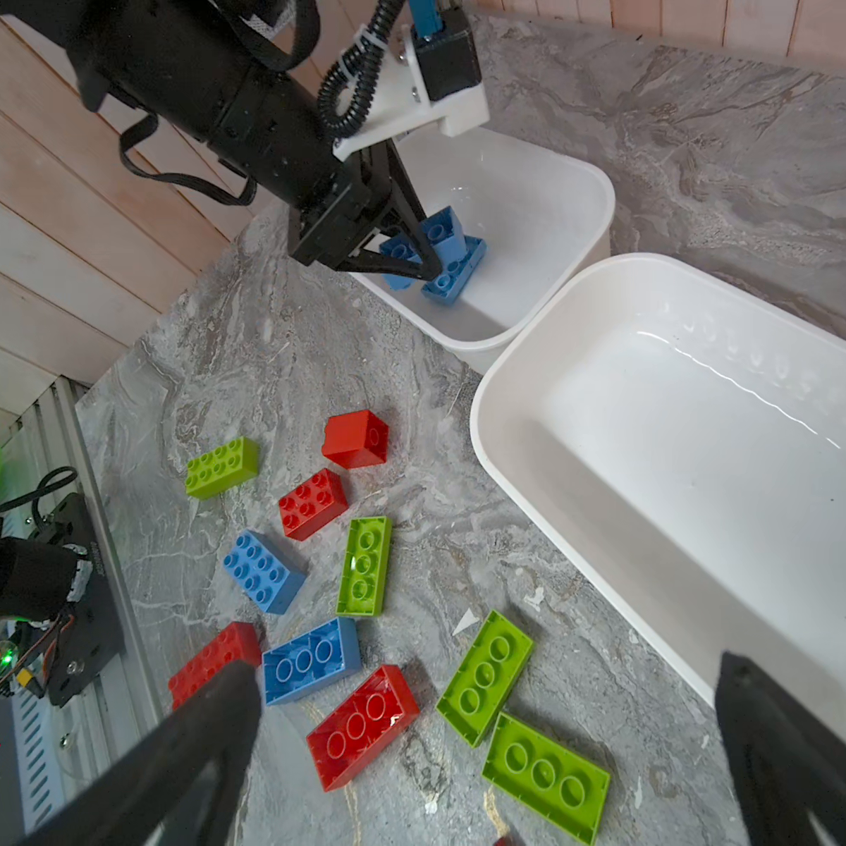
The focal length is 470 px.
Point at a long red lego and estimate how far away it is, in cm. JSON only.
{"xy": [378, 712], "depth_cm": 29.3}
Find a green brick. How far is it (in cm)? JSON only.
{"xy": [471, 700], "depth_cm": 28.2}
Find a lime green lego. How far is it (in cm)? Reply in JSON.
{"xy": [551, 780], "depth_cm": 25.2}
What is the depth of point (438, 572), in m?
0.333
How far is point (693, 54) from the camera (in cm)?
44.6
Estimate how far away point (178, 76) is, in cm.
21.7
